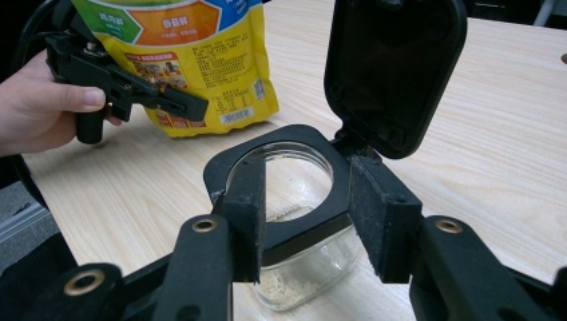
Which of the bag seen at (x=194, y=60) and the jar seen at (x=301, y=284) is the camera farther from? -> Looks like the bag.
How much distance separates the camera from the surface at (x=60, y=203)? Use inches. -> I'd estimate 10.8 in.
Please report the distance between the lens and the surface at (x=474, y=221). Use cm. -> 21.3 cm or so.
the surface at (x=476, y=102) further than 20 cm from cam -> Yep
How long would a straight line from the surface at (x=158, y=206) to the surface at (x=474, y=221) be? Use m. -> Somewhere around 0.256 m.
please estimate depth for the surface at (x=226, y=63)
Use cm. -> Around 25.2 cm.
